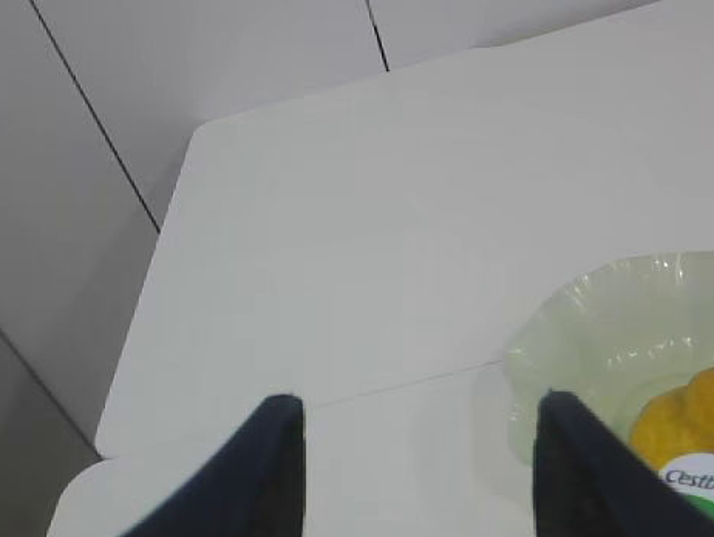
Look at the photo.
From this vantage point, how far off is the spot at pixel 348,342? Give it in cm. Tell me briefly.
61.6 centimetres from the camera.
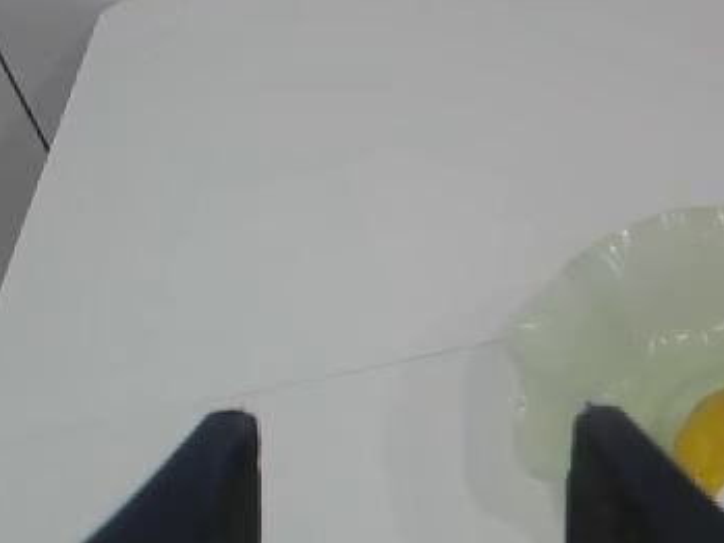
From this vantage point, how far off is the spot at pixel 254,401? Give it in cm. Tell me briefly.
56.9 centimetres from the camera.
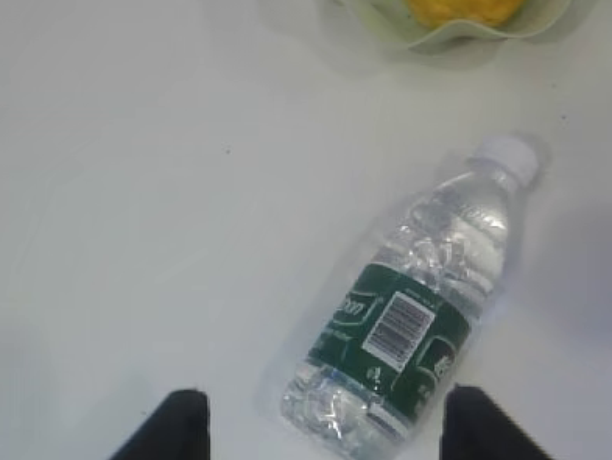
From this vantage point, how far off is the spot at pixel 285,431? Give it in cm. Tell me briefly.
39.3 centimetres from the camera.
